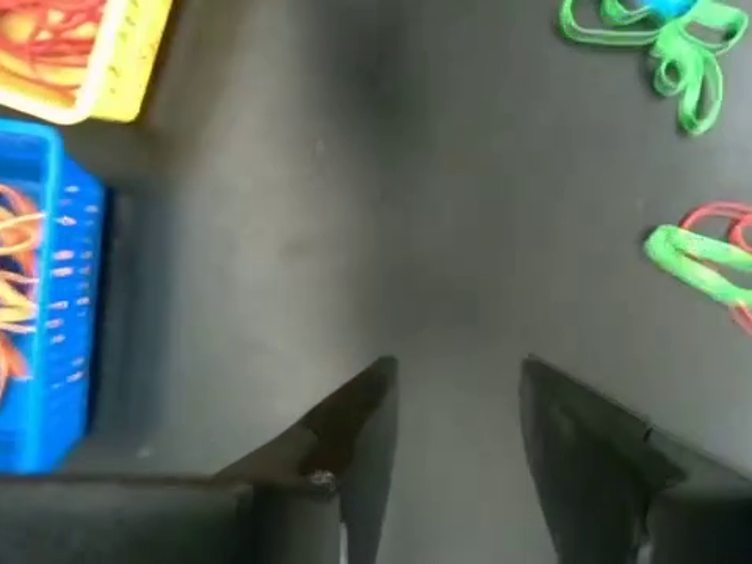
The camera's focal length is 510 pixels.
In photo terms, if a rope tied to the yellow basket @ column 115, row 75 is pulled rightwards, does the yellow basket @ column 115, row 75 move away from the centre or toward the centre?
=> Toward the centre.
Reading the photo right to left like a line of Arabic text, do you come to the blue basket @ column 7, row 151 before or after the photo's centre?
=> After.
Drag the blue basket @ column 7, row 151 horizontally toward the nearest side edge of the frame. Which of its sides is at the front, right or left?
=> Left.
